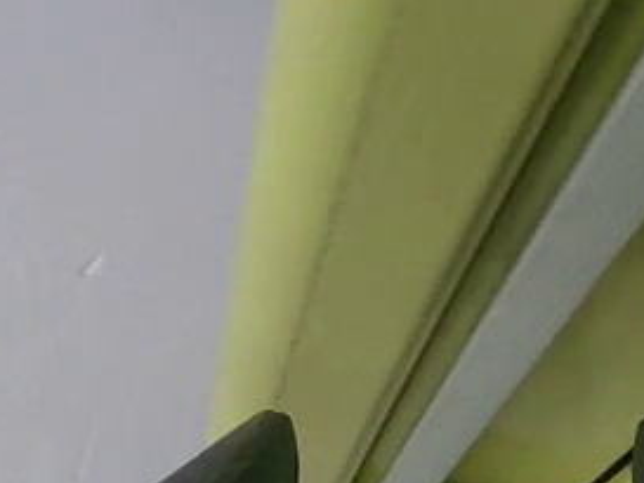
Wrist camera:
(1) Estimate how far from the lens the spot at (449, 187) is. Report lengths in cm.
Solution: roughly 13.8 centimetres
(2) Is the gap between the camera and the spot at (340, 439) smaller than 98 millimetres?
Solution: no
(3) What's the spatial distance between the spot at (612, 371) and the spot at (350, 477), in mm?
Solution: roughly 70 millimetres
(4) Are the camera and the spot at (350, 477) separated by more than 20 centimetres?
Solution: yes
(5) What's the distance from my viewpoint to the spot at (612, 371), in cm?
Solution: roughly 20.6 centimetres
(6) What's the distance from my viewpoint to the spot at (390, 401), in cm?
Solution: roughly 20.1 centimetres
